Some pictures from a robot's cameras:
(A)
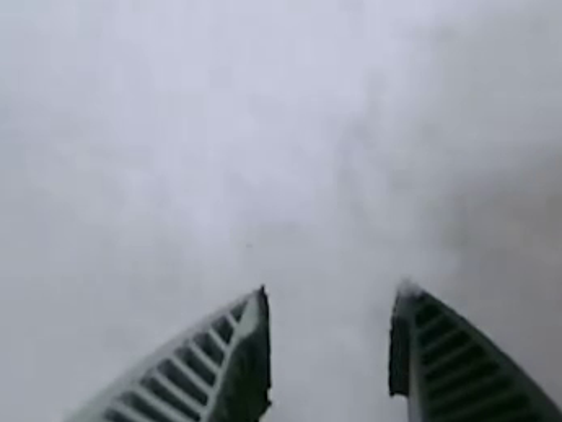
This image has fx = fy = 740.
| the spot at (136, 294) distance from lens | 7 inches |
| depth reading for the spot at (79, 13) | 8 inches |
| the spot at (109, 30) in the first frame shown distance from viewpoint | 8 inches |
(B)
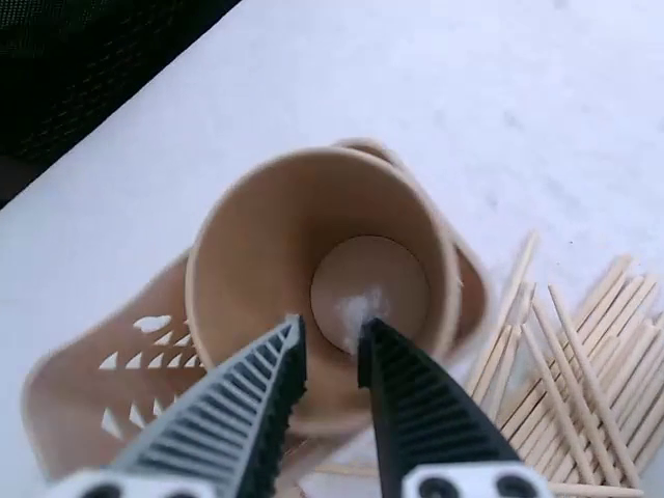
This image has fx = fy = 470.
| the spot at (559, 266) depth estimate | 10 inches |
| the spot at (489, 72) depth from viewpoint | 11 inches |
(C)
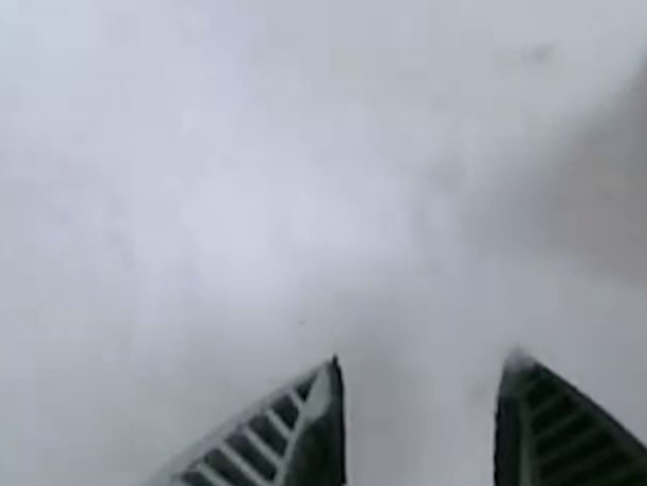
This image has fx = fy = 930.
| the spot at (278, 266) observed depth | 8 inches |
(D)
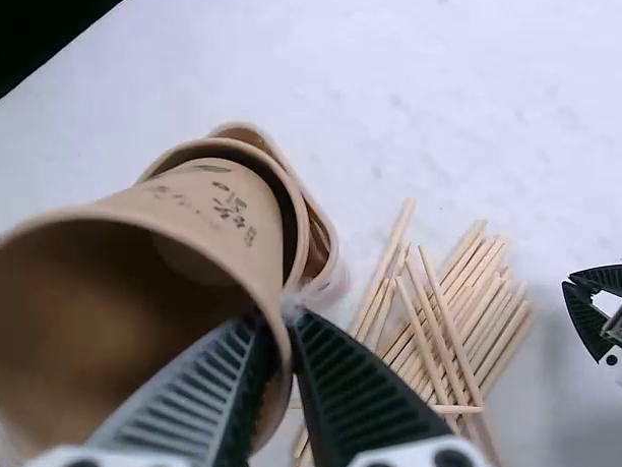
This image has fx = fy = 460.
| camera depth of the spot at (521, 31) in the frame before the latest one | 8 inches |
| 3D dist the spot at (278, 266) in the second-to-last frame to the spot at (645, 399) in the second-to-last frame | 3 inches |
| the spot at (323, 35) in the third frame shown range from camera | 8 inches |
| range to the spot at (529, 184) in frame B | 11 inches |
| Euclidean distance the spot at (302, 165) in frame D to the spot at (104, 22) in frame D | 7 inches |
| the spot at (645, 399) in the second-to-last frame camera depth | 7 inches |
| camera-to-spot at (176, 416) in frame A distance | 4 inches |
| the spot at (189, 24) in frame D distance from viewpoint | 13 inches |
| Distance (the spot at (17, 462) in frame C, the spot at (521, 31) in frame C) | 5 inches |
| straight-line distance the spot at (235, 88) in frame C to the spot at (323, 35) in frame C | 1 inch |
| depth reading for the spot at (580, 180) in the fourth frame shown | 12 inches |
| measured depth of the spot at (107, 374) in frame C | 8 inches |
